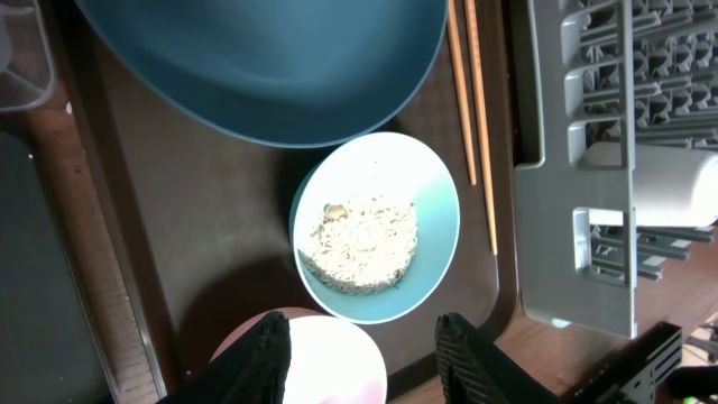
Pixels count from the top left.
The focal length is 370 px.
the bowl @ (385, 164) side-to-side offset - Right by 1.7 cm
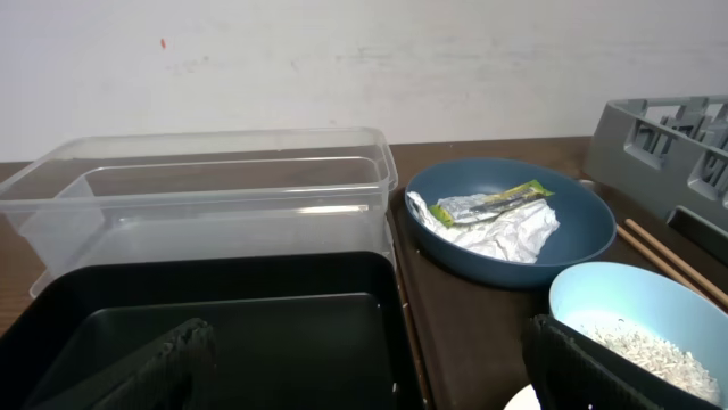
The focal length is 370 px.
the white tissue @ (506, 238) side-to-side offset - Right by 13.6 cm
